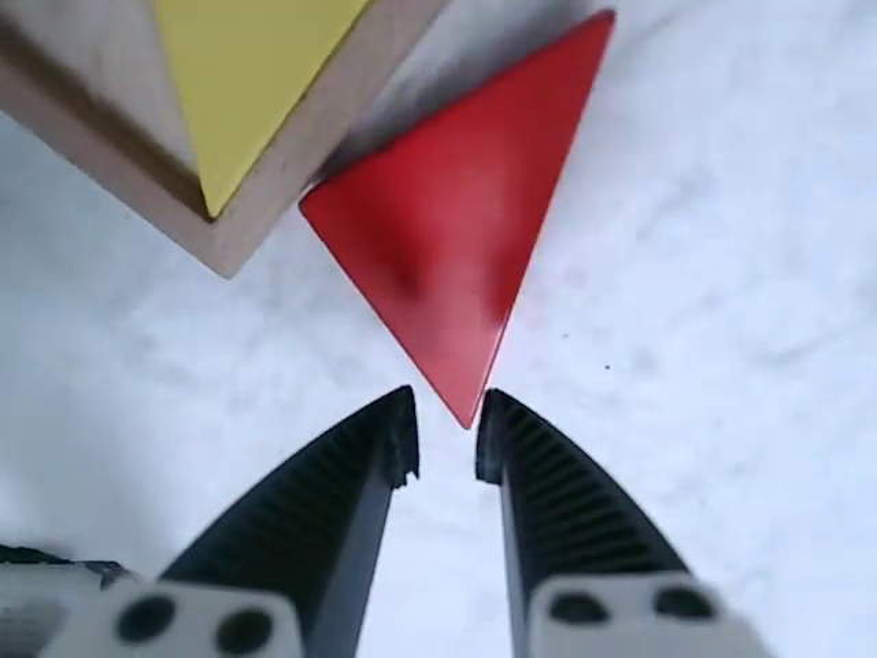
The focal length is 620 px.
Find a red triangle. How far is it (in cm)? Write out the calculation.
Position in the image: (459, 247)
Opposite edges: (362, 156), (542, 221)
Size in the image = √((542 - 362)² + (221 - 156)²) = 191 px
True size ≈ 3.9 cm
Distance from the camera = focal length × true size / size in the image = 620 × 3.9 / 191 = 12.7 cm
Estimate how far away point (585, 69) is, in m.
0.111
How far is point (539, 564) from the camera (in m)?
0.085
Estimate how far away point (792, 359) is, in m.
0.149
